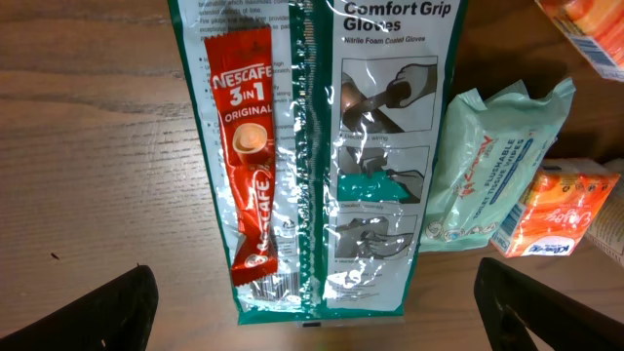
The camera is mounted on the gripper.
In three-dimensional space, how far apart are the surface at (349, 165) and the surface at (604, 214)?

18.8cm

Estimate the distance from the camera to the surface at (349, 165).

18.3cm

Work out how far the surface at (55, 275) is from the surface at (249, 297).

13.9cm

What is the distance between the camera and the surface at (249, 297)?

24.0cm

